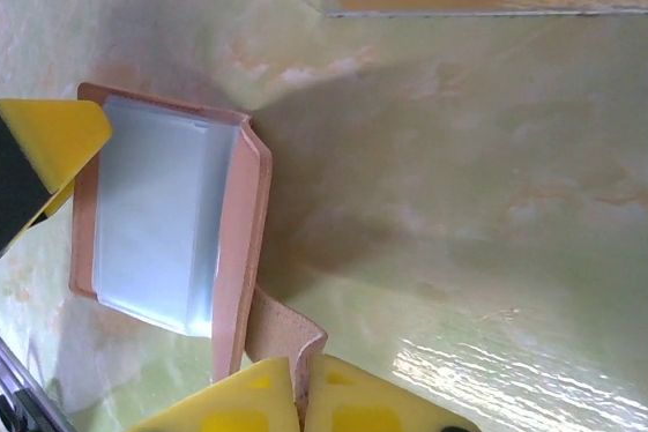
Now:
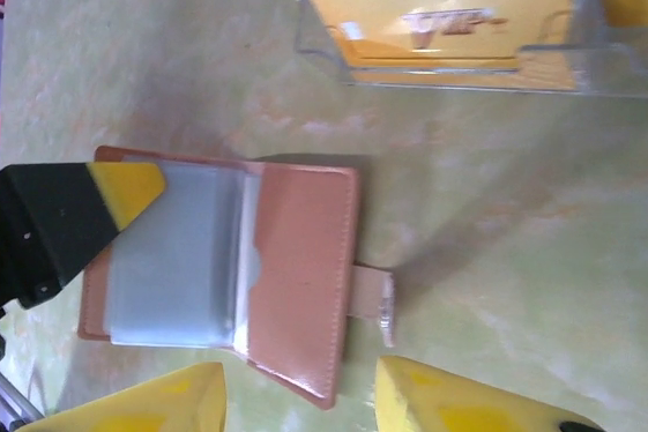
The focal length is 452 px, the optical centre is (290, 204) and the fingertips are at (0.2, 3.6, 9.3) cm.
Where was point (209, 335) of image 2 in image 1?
[190, 319]
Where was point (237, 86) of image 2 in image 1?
[203, 26]
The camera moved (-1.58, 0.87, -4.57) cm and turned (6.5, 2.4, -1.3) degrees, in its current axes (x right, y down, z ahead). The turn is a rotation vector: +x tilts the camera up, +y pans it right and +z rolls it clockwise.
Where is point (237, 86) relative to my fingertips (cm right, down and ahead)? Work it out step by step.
Same point in image 1: (203, 26)
Lens distortion: small
Without the rotation = (203, 26) rotated by (-6.5, -2.4, 1.3) degrees = (190, 80)
Shift in x = 190 - 237 = -47 px
Pixels from centre = 190 - 290 = -100 px
Depth = (focal length * move right - pixels from centre * move ahead) / shift = (452 * (-1.58) - (-100) * (-4.57)) / (-47) = (-714.16 - 457) / (-47) = -1171.16 / (-47) = 24.9 cm
Right of the camera = (x - centre x) * depth / focal length = (237 - 290) * 24.9 / 452 = -2.9 cm
Down from the camera = (y - centre y) * depth / focal length = (86 - 204) * 24.9 / 452 = -6.5 cm
From the fingertips = (right, down, depth) - fingertips = (-2.9, -6.5, 24.9) - (0.2, 3.6, 9.3) = (-3.1, -10.1, 15.6) cm
Is that point where the fingertips would close? no
